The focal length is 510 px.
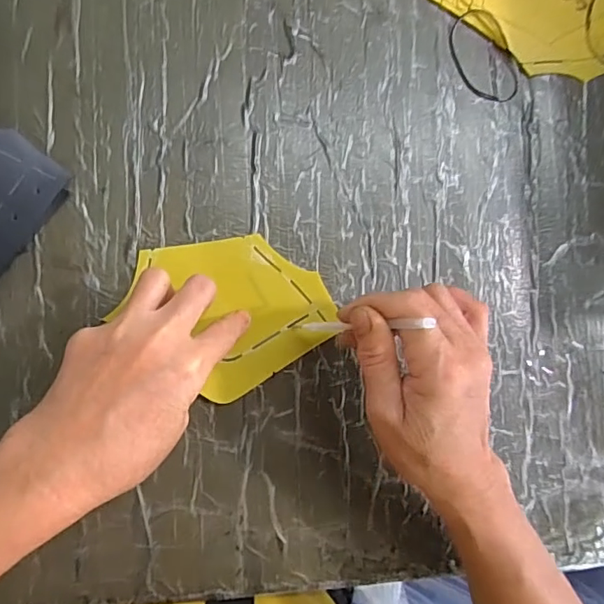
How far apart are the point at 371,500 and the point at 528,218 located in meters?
0.23

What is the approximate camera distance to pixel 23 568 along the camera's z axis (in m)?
0.30

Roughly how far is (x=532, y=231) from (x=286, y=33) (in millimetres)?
226

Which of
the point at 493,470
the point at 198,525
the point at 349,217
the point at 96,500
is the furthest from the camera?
the point at 349,217

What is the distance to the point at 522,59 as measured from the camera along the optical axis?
0.38 m

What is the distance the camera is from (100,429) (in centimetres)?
23.2

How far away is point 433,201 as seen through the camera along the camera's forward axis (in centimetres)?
37.1

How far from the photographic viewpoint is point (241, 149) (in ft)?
1.12

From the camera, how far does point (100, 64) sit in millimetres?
323

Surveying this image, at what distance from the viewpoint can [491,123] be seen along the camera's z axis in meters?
0.38

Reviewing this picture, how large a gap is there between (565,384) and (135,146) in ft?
1.12

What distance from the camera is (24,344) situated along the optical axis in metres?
0.31

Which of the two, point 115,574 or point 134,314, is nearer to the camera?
point 134,314

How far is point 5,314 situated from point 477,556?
31.1 cm

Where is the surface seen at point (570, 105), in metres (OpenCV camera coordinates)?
(0.199, -0.147, 0.393)

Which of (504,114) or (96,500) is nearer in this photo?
(96,500)

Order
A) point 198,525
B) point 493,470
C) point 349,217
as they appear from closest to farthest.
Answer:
point 493,470 < point 198,525 < point 349,217

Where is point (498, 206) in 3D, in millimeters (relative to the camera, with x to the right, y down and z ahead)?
(141, -69, 380)

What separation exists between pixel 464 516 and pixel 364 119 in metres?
0.26

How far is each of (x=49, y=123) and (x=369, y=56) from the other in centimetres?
22.4

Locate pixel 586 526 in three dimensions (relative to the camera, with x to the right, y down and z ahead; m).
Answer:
(0.198, 0.157, 0.380)

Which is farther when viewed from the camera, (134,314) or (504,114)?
(504,114)

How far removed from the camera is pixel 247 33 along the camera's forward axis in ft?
1.13
